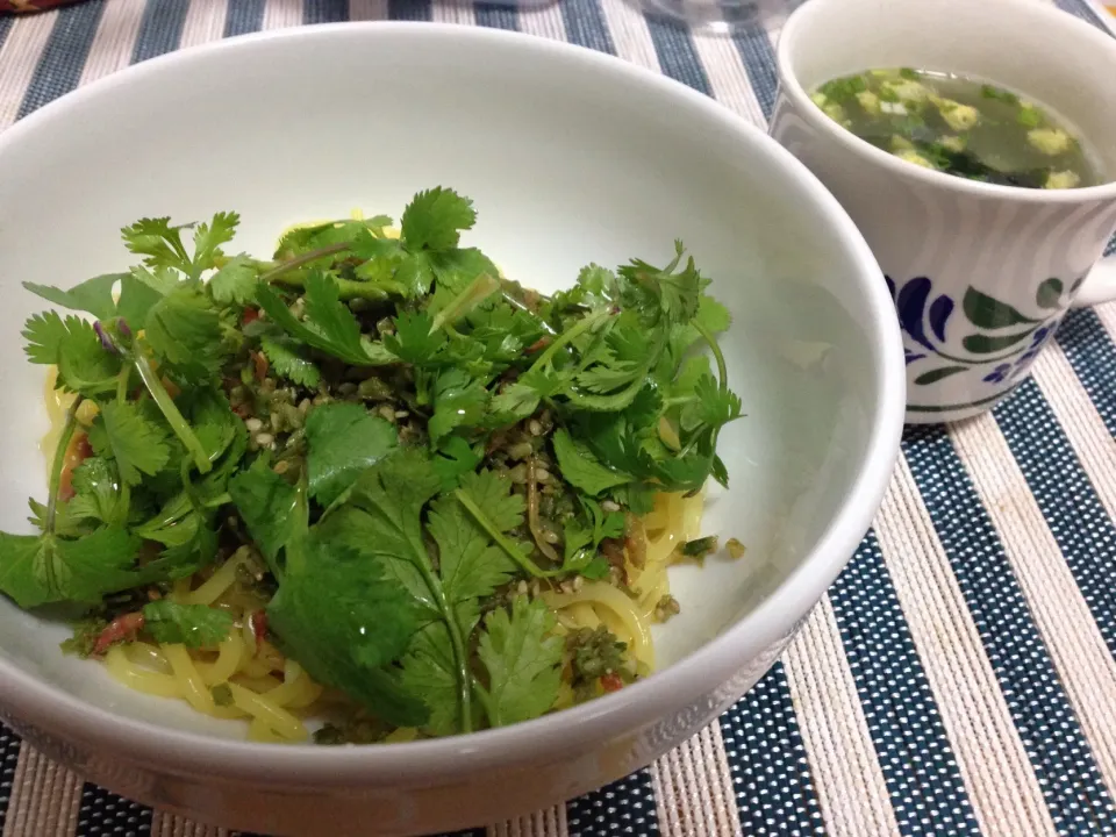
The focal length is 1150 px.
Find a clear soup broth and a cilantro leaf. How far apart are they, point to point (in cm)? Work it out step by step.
Clear soup broth: at (960, 128), depth ≈ 27.7 cm
Cilantro leaf: at (349, 626), depth ≈ 17.8 cm
Difference in the image plane ≈ 16.5 cm
Depth difference = 27.7 - 17.8 = 9.9 cm
Distance = √(difference in the image plane² + depth difference²) = √(16.5² + 9.9²) = 19.2 cm
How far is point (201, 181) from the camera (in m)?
0.249
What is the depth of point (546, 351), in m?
0.216
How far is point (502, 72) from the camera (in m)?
0.251
